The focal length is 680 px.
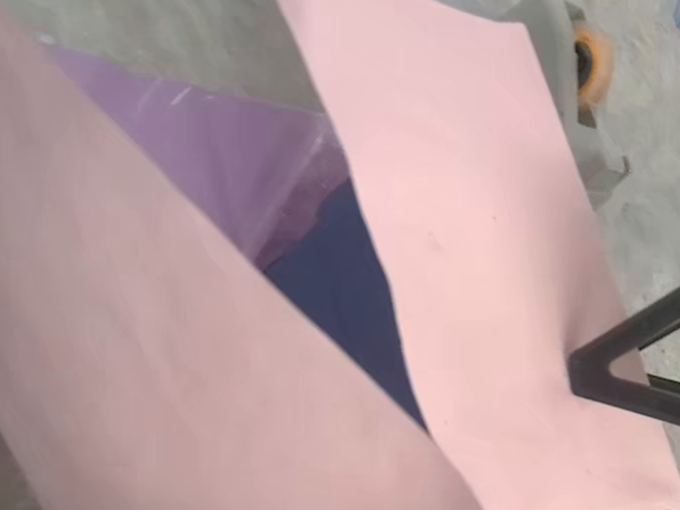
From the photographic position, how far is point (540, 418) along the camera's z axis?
0.707 ft

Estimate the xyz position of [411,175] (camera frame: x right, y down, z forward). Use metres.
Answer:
(0.024, -0.022, 0.225)

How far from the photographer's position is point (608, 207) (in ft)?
1.522

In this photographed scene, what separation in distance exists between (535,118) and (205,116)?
128 mm

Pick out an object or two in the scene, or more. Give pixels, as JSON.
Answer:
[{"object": "flat navy gift box", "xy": [333, 290]}]

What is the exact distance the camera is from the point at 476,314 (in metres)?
0.217

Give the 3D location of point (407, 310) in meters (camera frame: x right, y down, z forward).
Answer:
(0.020, 0.015, 0.200)

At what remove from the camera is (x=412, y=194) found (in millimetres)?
221

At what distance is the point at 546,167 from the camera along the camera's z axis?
0.905 feet

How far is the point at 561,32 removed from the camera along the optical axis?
1.331ft

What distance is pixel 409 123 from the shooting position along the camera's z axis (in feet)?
0.771

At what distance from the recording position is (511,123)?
10.67 inches
